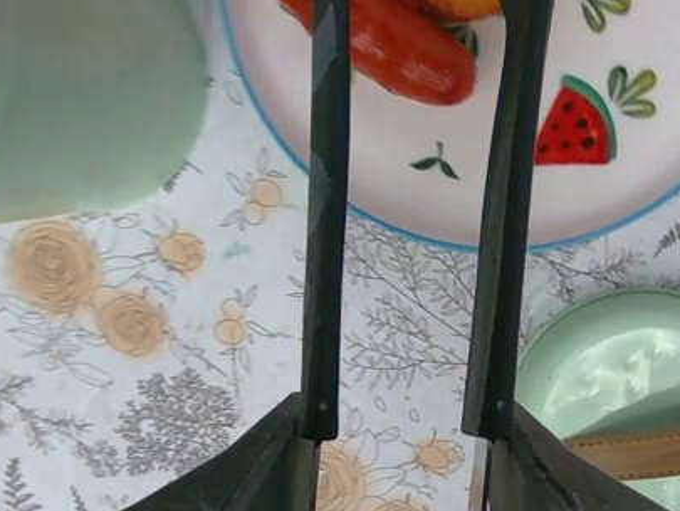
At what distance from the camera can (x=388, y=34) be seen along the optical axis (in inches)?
10.07

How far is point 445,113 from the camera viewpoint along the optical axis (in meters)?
0.281

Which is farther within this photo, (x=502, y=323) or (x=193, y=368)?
(x=193, y=368)

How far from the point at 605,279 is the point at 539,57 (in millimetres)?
192

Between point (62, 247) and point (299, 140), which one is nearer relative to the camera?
point (299, 140)

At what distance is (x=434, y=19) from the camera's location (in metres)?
0.269

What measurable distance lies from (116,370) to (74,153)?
135 mm

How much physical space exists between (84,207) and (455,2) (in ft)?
0.495

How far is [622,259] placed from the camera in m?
0.287

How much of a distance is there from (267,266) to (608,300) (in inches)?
5.52

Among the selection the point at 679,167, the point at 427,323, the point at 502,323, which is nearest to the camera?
the point at 502,323

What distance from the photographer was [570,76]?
0.273 meters

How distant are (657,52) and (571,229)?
7.2cm

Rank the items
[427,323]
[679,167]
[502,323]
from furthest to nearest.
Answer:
[427,323] → [679,167] → [502,323]

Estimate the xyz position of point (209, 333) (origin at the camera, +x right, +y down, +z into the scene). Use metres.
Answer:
(-0.055, 0.034, 0.315)

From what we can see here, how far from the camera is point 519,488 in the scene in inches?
3.78

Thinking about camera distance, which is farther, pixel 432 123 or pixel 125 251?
pixel 125 251

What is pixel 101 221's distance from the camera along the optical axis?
1.034ft

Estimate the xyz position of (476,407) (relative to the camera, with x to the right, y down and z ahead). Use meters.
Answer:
(0.023, 0.025, 0.118)

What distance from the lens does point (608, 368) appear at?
271 millimetres

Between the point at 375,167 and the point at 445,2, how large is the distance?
0.065 meters

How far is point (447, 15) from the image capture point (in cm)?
26.4

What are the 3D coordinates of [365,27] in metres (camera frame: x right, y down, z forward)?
(0.009, -0.077, 0.256)
